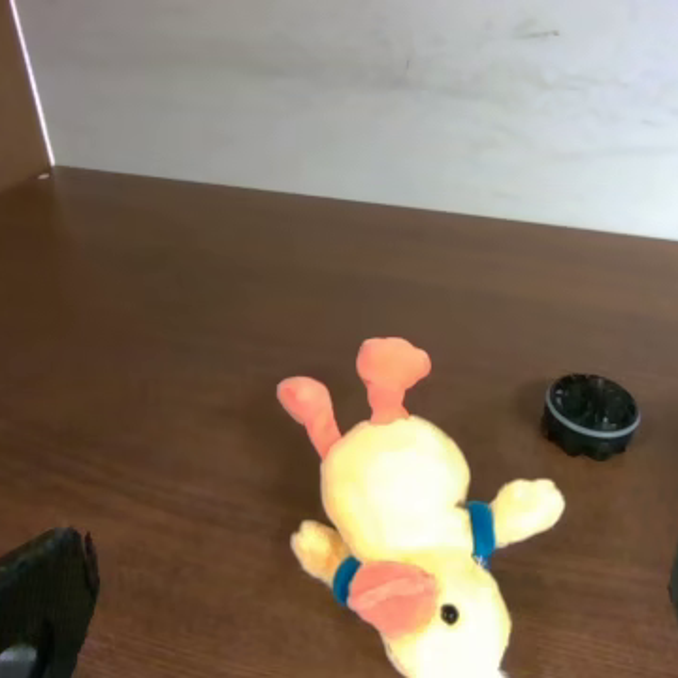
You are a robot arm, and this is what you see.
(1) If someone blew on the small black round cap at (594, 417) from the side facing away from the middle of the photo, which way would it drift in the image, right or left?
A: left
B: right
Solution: A: left
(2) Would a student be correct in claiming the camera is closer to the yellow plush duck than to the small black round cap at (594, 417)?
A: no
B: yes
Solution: B: yes
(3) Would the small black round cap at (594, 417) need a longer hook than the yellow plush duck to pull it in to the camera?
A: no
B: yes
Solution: B: yes
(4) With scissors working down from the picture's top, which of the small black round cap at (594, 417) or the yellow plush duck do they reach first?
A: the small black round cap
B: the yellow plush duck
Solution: A: the small black round cap
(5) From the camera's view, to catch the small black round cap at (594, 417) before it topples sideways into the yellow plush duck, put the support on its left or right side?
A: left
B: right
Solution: A: left
